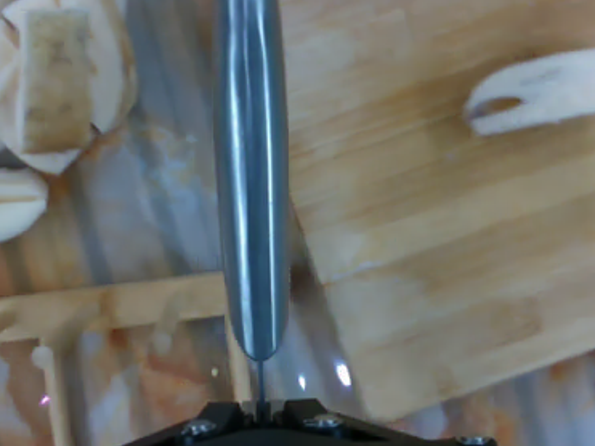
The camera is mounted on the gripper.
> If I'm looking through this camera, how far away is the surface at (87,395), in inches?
14.9 inches.
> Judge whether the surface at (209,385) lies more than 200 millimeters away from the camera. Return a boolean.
True
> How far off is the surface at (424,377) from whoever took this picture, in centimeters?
37.4 centimeters.
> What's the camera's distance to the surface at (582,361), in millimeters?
397 millimeters.
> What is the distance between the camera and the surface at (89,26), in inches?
11.8 inches.
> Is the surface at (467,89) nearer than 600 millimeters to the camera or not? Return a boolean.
True
